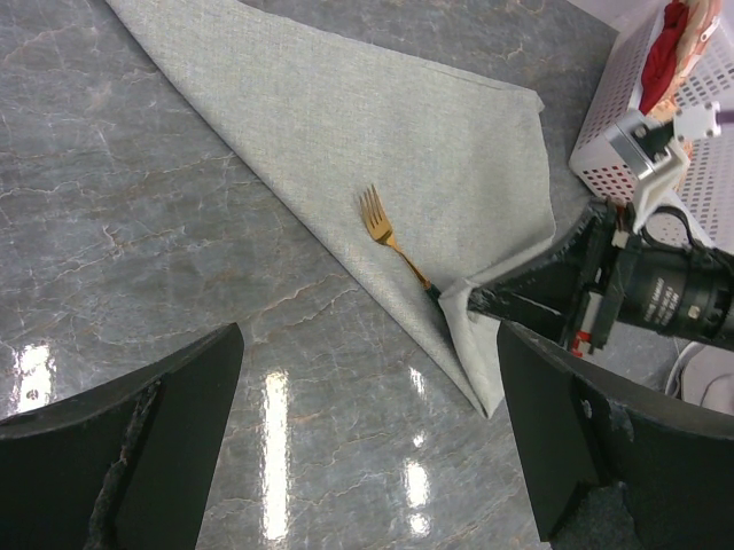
(1) Which is more close to camera, the spot at <326, 490> or the spot at <364, 108>?
Solution: the spot at <326, 490>
(2) Need to know if the spot at <150, 206> is further from the camera than the spot at <32, 308>. Answer yes or no.
Solution: yes
(3) Of the spot at <687, 390> and the spot at <634, 260>, which one is farther from the camera?
Solution: the spot at <687, 390>
(4) distance camera the spot at <382, 464>
Solution: 38.0 cm
